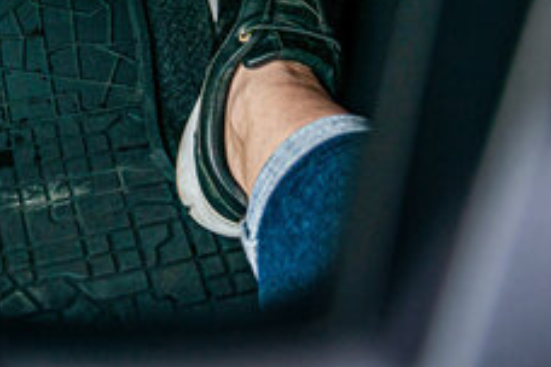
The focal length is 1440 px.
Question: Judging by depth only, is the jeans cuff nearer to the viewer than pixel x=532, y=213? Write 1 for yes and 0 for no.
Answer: 0

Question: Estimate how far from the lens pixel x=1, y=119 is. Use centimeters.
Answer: From the viewpoint of this photo, pixel x=1, y=119 is 109.7 cm away.

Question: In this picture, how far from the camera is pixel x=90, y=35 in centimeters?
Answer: Looking through the camera, pixel x=90, y=35 is about 115.4 cm away.

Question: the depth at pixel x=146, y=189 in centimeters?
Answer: Pixel x=146, y=189 is at a depth of 106.3 cm.

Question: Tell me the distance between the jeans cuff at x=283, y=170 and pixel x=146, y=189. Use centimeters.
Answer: The jeans cuff at x=283, y=170 and pixel x=146, y=189 are 26.1 cm apart.

